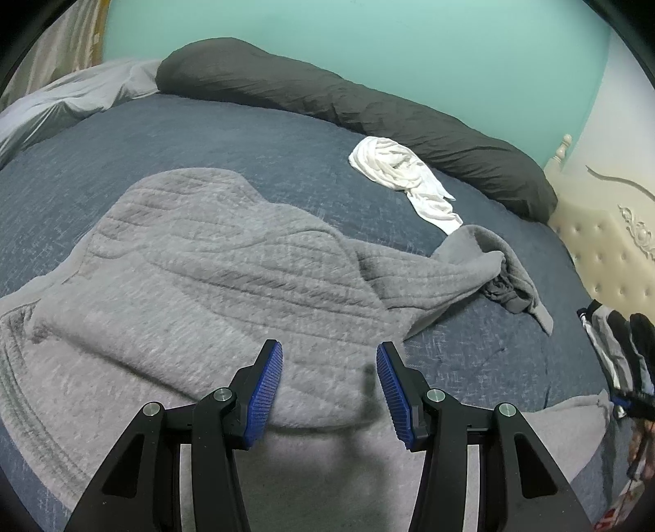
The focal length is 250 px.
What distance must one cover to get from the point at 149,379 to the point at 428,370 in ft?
0.805

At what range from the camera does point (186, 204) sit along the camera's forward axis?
193 mm

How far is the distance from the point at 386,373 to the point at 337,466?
0.368ft

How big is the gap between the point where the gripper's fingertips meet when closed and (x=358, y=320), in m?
0.036

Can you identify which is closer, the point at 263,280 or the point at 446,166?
the point at 263,280

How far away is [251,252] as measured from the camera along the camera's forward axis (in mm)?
156

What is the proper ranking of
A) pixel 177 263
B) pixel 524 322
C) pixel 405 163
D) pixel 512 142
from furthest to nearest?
pixel 512 142 > pixel 405 163 > pixel 524 322 > pixel 177 263

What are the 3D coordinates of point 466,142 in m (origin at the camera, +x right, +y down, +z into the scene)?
(0.525, -0.520, 0.760)

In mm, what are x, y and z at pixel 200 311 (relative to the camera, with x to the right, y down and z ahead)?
(-75, 19, 133)

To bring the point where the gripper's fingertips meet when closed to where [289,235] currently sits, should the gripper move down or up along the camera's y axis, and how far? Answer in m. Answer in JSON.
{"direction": "up", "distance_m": 0.064}

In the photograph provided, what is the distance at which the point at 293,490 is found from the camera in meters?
0.128

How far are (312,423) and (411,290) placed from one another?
0.415 ft

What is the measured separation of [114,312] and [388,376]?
5.82 inches

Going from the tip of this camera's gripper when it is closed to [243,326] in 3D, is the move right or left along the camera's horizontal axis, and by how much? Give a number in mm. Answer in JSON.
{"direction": "left", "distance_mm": 50}

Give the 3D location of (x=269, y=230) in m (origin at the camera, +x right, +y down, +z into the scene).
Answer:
(-0.042, -0.034, 0.175)

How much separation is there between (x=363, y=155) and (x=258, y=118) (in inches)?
12.77

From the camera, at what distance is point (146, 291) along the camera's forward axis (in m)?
0.125

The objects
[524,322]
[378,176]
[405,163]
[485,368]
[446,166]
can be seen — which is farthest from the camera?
[446,166]

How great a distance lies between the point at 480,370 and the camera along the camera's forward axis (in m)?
0.261

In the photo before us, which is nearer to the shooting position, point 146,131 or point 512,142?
point 146,131

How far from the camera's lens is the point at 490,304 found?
1.136ft

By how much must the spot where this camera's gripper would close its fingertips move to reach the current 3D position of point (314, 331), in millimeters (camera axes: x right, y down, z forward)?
(-9, -3, 21)

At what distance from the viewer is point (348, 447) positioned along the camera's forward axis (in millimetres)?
162

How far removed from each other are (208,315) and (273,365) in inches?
2.21

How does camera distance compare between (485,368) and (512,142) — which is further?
(512,142)

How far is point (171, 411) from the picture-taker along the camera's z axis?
0.066m

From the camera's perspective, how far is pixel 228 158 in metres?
0.385
